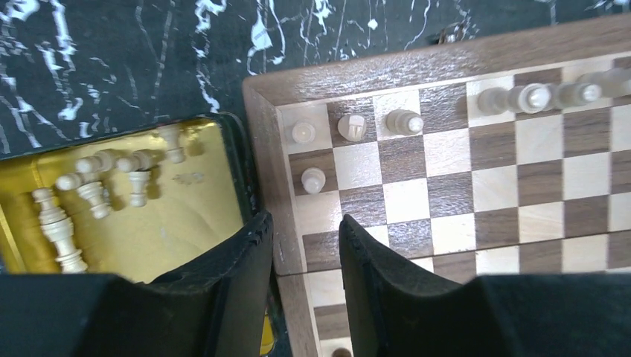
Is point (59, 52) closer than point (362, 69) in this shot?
No

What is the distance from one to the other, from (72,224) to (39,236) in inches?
0.85

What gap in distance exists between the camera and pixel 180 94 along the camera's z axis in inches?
9.41

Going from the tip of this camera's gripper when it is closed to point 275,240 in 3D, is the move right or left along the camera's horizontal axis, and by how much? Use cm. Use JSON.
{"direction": "left", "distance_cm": 2.2}

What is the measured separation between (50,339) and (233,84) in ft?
0.744

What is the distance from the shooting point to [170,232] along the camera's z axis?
0.258 meters

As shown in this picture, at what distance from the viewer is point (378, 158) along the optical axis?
0.219m

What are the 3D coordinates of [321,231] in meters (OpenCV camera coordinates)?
(0.008, 0.036, 0.231)

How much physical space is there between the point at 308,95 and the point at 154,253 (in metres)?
0.179

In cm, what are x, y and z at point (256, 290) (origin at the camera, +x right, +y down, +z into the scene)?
(-1.6, 3.4, 9.9)

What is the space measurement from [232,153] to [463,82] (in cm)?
15.5

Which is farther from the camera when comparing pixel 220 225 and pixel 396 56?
pixel 220 225

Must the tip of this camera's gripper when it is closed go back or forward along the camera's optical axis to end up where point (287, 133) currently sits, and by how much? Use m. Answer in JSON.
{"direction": "forward", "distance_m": 0.068}

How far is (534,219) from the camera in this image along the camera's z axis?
0.224 m

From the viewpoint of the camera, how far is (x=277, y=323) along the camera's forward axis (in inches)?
9.31

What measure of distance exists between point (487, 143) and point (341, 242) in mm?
147

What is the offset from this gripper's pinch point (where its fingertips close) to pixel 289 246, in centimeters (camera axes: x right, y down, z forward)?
(-1.2, 2.9, 8.4)

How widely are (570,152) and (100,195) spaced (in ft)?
1.108

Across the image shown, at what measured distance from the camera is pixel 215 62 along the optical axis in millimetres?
234

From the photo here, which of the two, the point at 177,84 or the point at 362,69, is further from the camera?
the point at 177,84

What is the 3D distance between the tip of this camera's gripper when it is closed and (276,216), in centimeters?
8.3

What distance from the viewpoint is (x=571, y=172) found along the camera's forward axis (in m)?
0.216

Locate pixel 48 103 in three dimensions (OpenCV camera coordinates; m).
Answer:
(-0.200, -0.060, 0.244)

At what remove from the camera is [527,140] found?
213mm

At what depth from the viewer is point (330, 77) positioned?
21.0 cm
